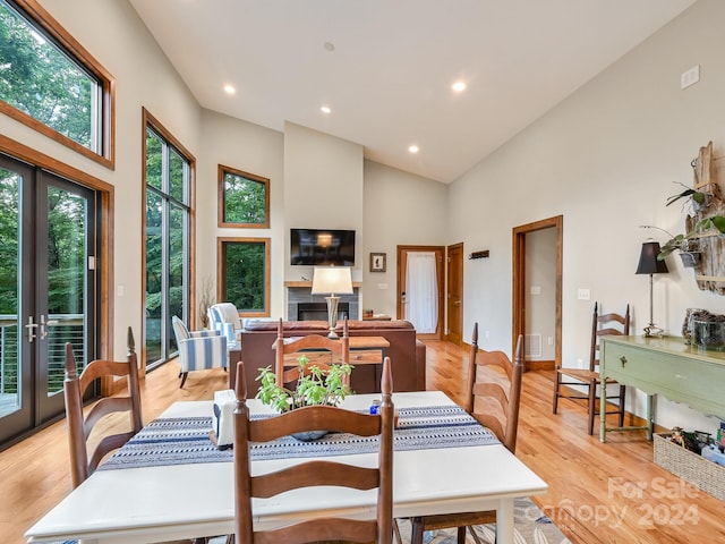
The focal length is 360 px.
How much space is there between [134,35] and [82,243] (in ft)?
8.83

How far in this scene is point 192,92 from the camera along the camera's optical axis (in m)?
6.39

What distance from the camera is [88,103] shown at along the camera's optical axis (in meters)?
3.77

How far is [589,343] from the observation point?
151 inches

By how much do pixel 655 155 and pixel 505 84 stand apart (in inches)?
66.3

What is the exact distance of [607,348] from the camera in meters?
2.93

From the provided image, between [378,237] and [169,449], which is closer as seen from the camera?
[169,449]

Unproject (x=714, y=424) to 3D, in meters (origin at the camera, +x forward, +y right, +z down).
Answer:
(2.57, 2.49, 1.08)

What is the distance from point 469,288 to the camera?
676cm

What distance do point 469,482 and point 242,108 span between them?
23.0 feet

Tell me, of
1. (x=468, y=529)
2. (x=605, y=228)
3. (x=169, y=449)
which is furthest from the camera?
(x=605, y=228)

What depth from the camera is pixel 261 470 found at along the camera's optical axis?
3.76 ft

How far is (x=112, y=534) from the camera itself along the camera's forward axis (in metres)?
0.90

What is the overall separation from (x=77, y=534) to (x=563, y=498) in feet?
7.82

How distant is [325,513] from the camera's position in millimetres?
970

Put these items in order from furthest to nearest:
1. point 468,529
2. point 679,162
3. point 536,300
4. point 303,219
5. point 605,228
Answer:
point 303,219 → point 536,300 → point 605,228 → point 679,162 → point 468,529

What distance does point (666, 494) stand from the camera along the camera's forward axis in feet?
7.21

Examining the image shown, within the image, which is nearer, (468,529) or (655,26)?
(468,529)

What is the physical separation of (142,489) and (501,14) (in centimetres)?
386

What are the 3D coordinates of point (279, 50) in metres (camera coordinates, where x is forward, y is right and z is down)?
(4.51, -1.03, -2.75)

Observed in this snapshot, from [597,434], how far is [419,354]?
63.3 inches

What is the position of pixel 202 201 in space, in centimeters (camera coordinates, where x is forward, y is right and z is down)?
(687, -303, -134)

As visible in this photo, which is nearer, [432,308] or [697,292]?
[697,292]
